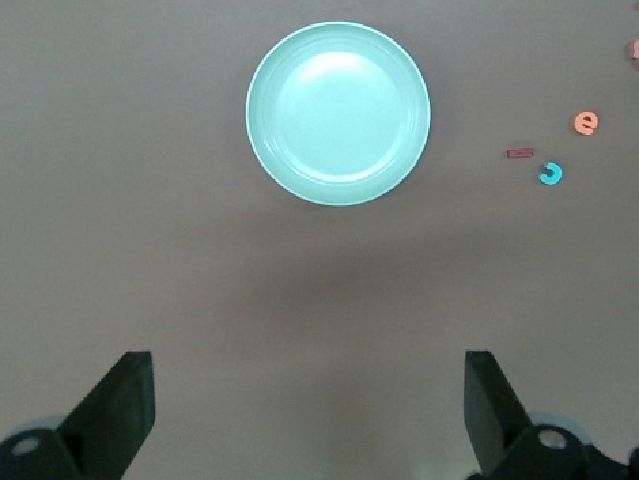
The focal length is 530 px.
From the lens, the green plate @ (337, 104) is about 581 millimetres away.
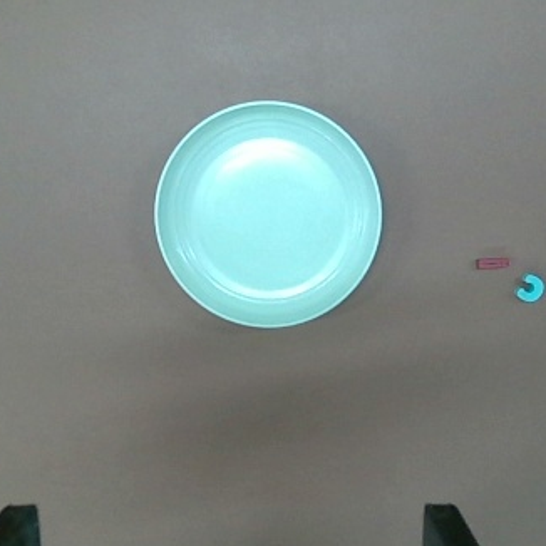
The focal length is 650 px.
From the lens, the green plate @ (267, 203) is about 581 millimetres away.
